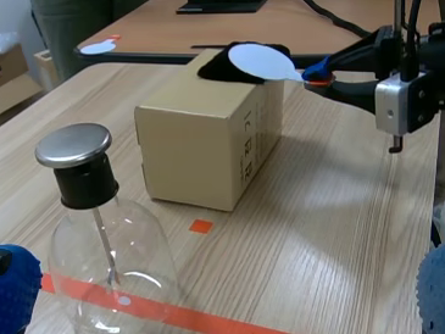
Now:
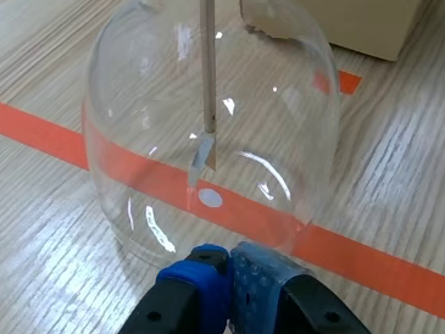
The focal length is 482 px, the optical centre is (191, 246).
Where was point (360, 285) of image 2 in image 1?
[201, 333]
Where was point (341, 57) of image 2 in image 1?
[203, 212]
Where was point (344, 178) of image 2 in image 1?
[198, 280]
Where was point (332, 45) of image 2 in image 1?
[198, 205]
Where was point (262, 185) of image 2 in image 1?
[152, 290]
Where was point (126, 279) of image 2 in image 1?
out of view
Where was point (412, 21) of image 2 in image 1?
[234, 189]
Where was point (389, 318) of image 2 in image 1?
out of view
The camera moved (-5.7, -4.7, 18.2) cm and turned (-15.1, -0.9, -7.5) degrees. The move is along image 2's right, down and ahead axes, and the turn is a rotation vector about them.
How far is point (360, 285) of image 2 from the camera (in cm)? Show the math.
Same point in image 1: (201, 333)
Lens distortion: small
With the camera's turn undone = (201, 333) rotated by (15.1, 0.9, 7.5) degrees = (205, 206)
Parallax in x = 205 − 360 = -155 px
Pixels from centre = 205 − 191 = 14 px
Depth = (focal length × move right − pixels from centre × move ahead) ÷ parallax = (482 × (-5.7) − 14 × 18.2) ÷ (-155) = (-2747.4 − 254.8) ÷ (-155) = -3002.2 ÷ (-155) = 19.4 cm
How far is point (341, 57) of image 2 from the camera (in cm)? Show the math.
Same point in image 1: (203, 212)
Lens distortion: small
With the camera's turn undone = (203, 212) rotated by (15.1, 0.9, 7.5) degrees = (225, 82)
Parallax in x = 225 − 341 = -116 px
Pixels from centre = 225 − 191 = 34 px
Depth = (focal length × move right − pixels from centre × move ahead) ÷ parallax = (482 × (-5.7) − 34 × 18.2) ÷ (-116) = (-2747.4 − 618.8) ÷ (-116) = -3366.2 ÷ (-116) = 29.0 cm
